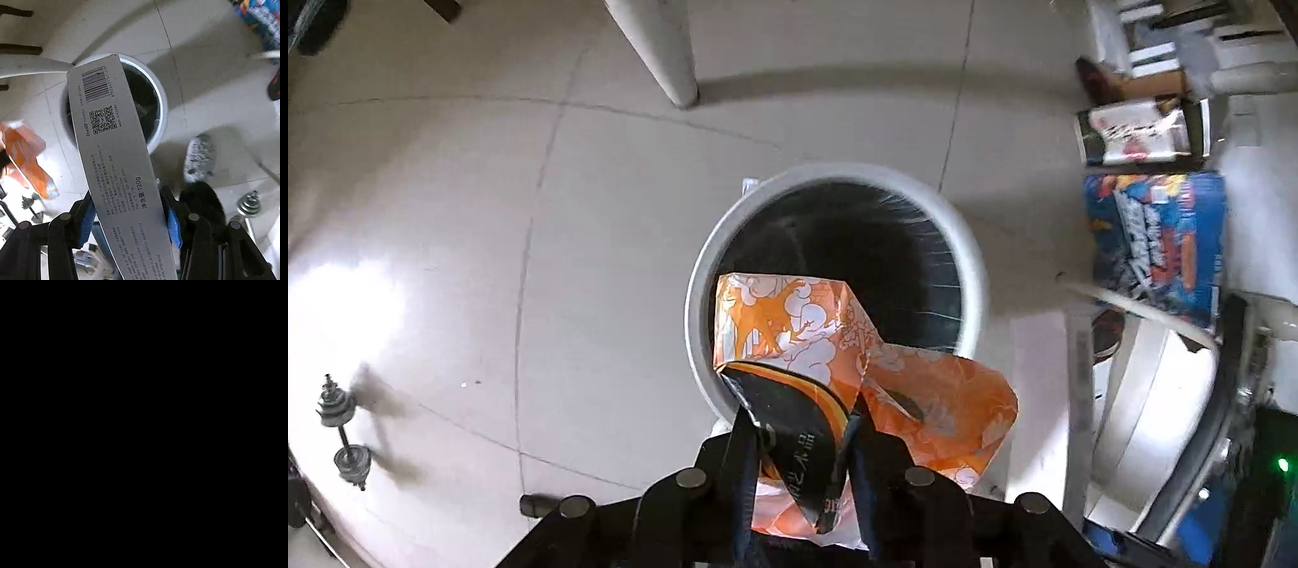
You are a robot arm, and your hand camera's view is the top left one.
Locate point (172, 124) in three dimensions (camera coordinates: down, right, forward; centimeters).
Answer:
(-6.0, 12.1, 53.5)

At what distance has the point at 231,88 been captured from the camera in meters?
0.45

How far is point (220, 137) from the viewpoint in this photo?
0.51 metres

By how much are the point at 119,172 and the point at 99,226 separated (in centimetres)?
77.8

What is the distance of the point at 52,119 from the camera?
2.033 ft

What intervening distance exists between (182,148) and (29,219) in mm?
1711

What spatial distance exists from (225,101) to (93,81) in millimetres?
519

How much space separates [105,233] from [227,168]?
0.62m

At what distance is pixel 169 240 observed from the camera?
8.8 centimetres

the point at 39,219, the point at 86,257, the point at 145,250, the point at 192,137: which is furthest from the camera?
the point at 86,257

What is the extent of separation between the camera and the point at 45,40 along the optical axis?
1.599ft

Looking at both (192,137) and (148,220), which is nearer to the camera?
(148,220)

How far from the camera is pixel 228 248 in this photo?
0.05m

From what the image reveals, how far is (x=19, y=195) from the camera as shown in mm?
963

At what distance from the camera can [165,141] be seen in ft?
1.84

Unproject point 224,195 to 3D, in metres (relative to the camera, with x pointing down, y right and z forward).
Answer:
(0.257, 0.413, 0.588)

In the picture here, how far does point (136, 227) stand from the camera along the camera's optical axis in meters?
0.09

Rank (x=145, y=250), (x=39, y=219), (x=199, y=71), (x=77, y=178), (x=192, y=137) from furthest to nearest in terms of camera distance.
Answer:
(x=39, y=219), (x=77, y=178), (x=192, y=137), (x=199, y=71), (x=145, y=250)

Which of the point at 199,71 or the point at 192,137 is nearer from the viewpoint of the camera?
the point at 199,71

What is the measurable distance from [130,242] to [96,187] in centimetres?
4.8

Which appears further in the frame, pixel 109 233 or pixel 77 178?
pixel 77 178

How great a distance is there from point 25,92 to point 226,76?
962 millimetres

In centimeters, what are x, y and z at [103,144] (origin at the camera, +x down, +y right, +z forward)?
(0.3, -2.5, 9.7)
